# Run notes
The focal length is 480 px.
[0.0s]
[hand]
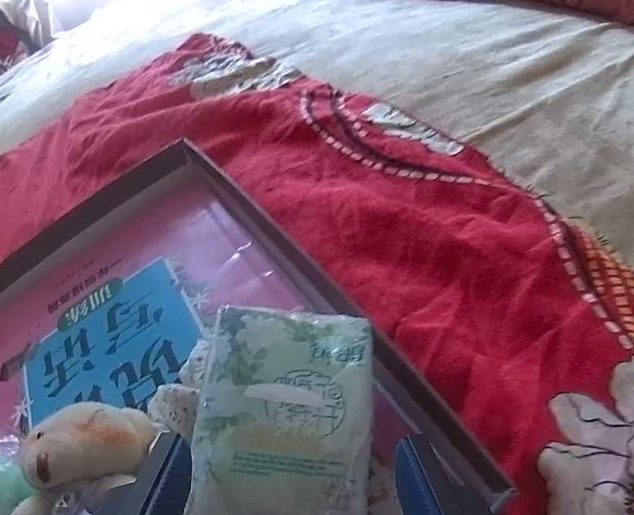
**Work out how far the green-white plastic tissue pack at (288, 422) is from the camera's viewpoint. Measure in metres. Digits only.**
0.14

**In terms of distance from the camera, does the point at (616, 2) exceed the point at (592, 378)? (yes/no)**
yes

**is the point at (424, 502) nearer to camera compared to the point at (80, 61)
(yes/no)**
yes

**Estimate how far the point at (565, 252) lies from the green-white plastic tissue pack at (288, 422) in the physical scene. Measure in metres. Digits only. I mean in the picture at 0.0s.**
0.14

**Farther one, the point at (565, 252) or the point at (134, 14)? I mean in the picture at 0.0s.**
point at (134, 14)

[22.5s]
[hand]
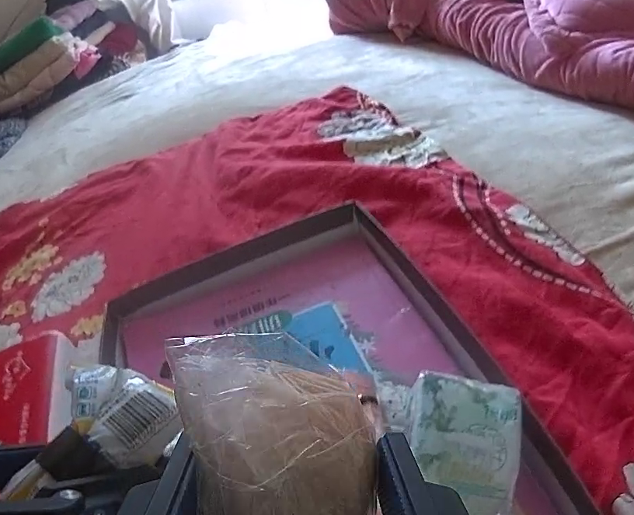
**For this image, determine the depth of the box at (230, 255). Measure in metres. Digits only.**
0.39

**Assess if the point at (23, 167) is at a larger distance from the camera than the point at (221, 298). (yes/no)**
yes

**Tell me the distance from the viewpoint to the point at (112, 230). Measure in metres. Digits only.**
0.56

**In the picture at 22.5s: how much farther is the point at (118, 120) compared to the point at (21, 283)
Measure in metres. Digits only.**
0.52

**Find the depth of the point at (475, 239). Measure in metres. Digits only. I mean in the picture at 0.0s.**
0.21

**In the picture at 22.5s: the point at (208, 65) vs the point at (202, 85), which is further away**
point at (208, 65)

